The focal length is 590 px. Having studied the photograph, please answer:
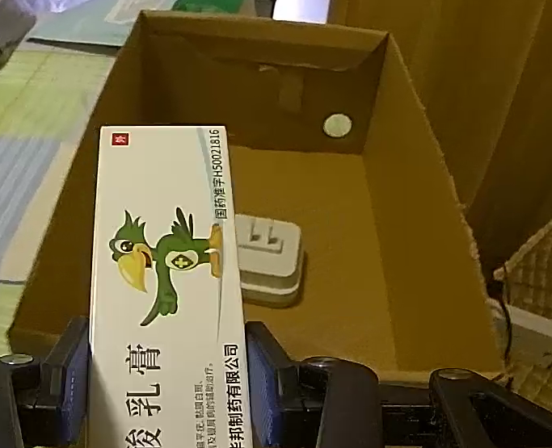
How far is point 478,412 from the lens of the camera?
89mm

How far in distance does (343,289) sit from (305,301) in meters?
0.032

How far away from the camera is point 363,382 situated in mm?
97

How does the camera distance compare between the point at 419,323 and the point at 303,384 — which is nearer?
the point at 303,384

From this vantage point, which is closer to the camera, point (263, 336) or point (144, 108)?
point (263, 336)

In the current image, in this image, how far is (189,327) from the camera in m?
0.134

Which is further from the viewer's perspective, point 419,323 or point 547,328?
point 547,328

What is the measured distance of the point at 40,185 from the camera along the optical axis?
48.2 cm

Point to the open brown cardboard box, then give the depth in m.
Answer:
[438,198], 0.347 m

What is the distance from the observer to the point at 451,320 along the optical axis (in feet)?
1.021

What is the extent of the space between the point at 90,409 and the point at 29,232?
35.5cm

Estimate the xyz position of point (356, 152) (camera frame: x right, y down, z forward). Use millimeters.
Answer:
(76, -65, 562)

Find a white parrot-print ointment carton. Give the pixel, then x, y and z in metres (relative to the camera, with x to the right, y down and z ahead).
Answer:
(169, 311), at (-0.024, 0.020, 0.135)

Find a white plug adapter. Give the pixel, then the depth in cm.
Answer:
(272, 258), 41.4 cm

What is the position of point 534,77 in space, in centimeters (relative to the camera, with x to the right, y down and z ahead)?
(38.6, -20.6, 81.4)

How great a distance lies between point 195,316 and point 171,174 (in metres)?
0.040

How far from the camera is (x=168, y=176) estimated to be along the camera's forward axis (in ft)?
0.508

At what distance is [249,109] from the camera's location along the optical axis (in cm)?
52.4

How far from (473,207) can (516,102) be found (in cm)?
20.4

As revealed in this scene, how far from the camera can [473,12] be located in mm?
746
